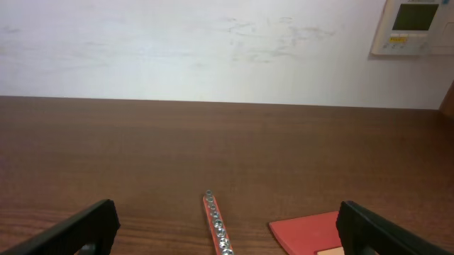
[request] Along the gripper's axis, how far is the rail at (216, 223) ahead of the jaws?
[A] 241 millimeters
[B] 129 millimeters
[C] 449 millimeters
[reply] [B] 129 millimeters
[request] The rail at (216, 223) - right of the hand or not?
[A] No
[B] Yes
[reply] [A] No
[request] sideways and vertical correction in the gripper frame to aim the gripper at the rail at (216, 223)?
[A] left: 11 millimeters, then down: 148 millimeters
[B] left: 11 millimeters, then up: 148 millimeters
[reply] [A] left: 11 millimeters, then down: 148 millimeters
